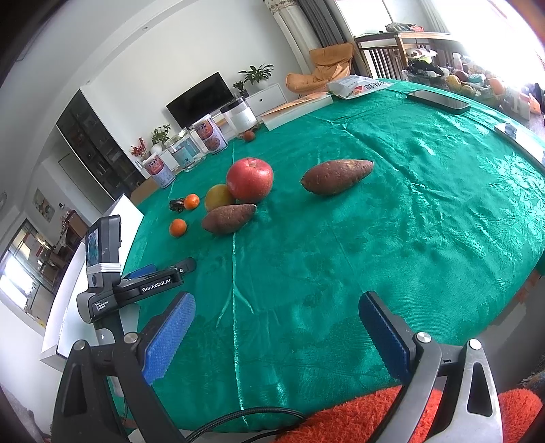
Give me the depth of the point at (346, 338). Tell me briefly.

Depth: 0.141 meters.

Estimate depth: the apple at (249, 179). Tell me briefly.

Looks like 0.274 meters.

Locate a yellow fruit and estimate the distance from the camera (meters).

(218, 197), 0.301 meters

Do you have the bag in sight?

Yep.

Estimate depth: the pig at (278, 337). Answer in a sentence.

I don't see the pig anywhere in the frame.

